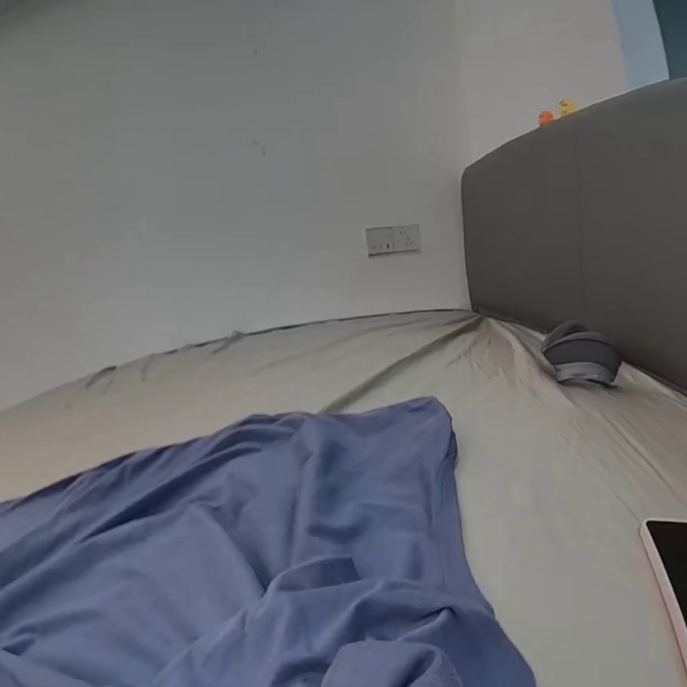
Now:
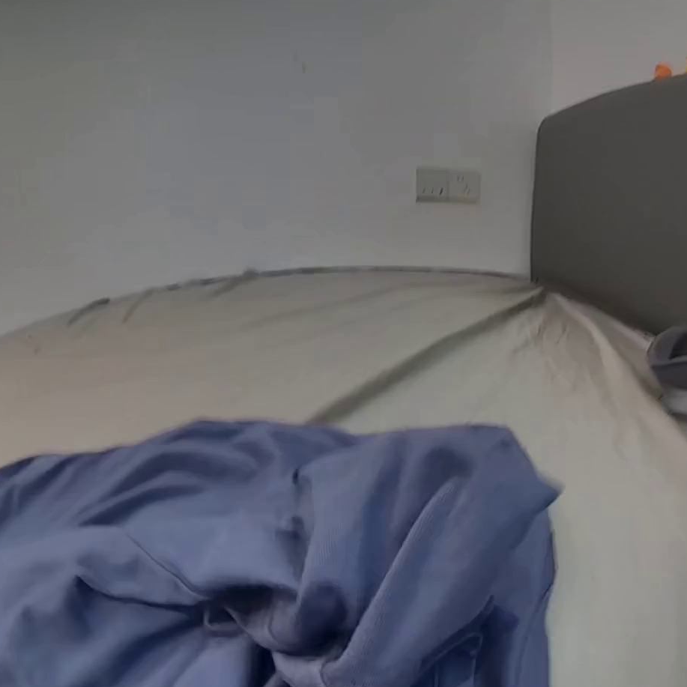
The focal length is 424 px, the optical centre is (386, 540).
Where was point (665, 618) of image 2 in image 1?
[528, 467]
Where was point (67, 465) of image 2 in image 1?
[165, 450]
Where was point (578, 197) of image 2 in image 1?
[497, 235]
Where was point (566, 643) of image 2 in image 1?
[467, 480]
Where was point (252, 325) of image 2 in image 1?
[256, 371]
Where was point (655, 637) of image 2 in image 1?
[520, 474]
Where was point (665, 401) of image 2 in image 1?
[555, 375]
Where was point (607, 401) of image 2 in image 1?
[510, 382]
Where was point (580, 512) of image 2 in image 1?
[480, 434]
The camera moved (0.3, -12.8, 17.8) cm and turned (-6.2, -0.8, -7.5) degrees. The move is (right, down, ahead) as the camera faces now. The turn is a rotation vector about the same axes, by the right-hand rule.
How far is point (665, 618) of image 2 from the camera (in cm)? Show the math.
In image 1: (528, 467)
Lens distortion: too large to triangulate
Estimated depth ≈ 18.4 cm
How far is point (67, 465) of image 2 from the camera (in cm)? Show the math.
In image 1: (165, 450)
Lens distortion: too large to triangulate
Estimated depth ≈ 25.3 cm
